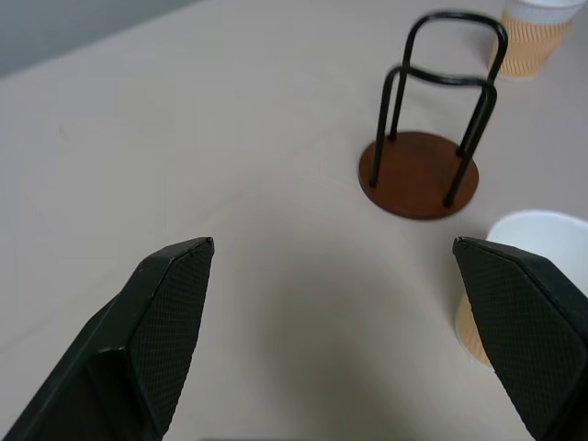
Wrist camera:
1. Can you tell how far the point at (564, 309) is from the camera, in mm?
63
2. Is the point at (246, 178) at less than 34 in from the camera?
Yes.
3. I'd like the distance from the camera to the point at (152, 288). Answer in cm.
6.8
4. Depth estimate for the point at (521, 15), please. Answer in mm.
349
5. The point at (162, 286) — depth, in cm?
7.0
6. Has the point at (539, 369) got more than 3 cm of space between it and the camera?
Yes.
